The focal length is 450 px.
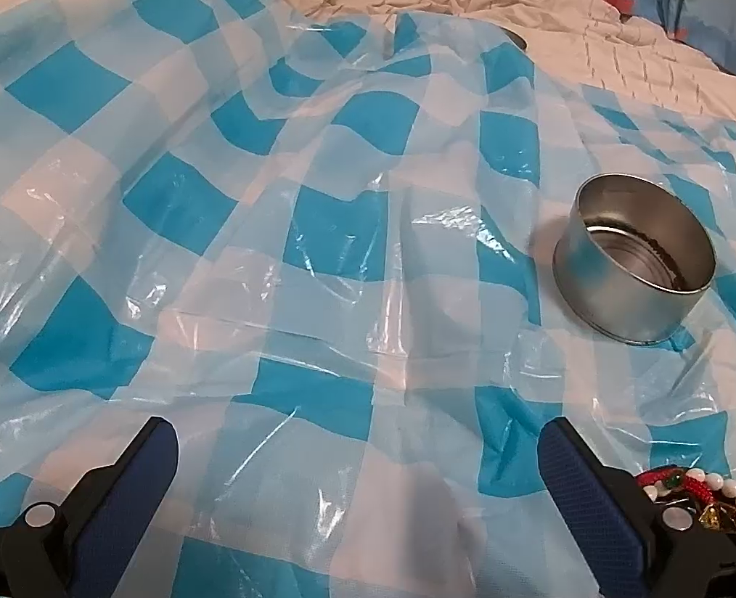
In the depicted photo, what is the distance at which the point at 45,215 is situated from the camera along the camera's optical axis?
0.529 feet

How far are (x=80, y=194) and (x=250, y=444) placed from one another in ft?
0.461

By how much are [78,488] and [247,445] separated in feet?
0.273

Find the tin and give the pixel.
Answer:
[634, 260]

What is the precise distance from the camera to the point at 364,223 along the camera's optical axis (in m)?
0.244

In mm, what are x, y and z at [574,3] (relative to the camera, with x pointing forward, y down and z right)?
(712, -614, 436)

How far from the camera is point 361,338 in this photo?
21.9 centimetres

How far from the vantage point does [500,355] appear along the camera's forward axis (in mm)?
193

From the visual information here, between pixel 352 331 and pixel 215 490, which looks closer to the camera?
pixel 215 490

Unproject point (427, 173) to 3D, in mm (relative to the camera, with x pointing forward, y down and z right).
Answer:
(254, -73, 35)

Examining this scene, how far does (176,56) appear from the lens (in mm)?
240

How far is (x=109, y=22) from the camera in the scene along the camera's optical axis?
20.7cm

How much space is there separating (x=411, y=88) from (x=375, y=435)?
0.261 metres

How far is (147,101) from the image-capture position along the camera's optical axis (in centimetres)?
21.8

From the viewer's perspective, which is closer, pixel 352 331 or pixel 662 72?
pixel 352 331

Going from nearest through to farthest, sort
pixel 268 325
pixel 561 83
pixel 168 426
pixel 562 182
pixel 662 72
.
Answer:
pixel 168 426
pixel 268 325
pixel 562 182
pixel 561 83
pixel 662 72

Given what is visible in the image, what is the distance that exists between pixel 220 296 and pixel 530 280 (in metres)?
0.172

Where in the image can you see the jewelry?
(699, 496)

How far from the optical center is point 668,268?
255 millimetres
